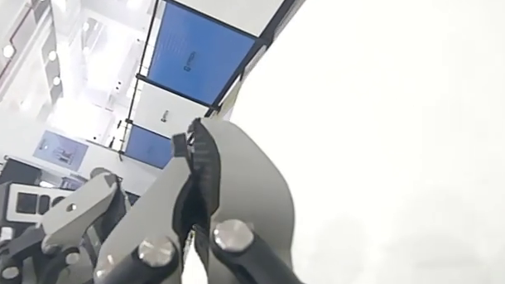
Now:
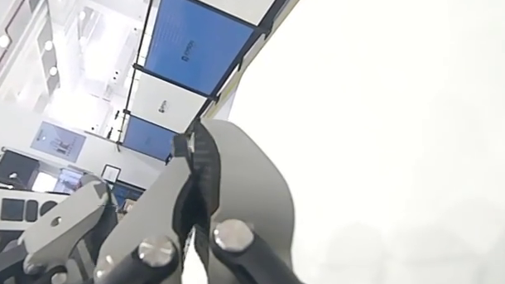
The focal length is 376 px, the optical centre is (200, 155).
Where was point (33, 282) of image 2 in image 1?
[49, 261]
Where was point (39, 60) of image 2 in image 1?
[42, 69]
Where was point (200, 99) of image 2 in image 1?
[202, 109]
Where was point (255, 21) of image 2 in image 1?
[256, 33]
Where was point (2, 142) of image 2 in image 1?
[5, 150]
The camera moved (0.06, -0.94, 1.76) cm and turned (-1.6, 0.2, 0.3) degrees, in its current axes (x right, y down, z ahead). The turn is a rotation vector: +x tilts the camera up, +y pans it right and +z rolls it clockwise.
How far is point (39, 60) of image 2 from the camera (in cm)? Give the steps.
Match in image 1: (42, 69)
Lens distortion: small
Corrected for the turn = (42, 69) rotated by (1.6, -0.2, -0.3) degrees = (39, 59)
Disparity in y = 59 − 60 = -1 px, too small to triangulate
Depth ≈ 750.6 cm
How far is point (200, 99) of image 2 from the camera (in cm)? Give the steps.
Match in image 1: (202, 109)
Lens distortion: small
Corrected for the turn = (202, 109) rotated by (1.6, -0.2, -0.3) degrees = (200, 98)
Disparity in y = 98 − 99 = -1 px, too small to triangulate
Depth ≈ 420.4 cm
